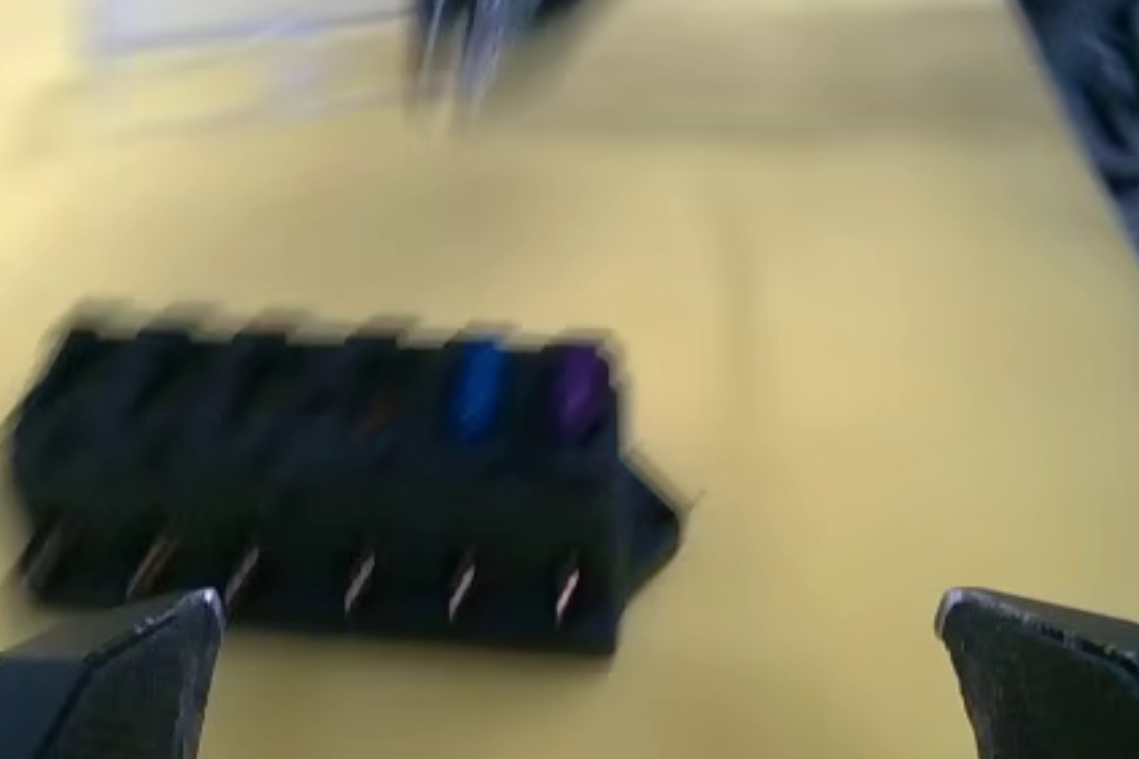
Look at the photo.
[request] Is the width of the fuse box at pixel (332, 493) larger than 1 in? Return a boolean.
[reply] true
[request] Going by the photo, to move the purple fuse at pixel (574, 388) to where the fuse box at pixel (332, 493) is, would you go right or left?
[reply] left
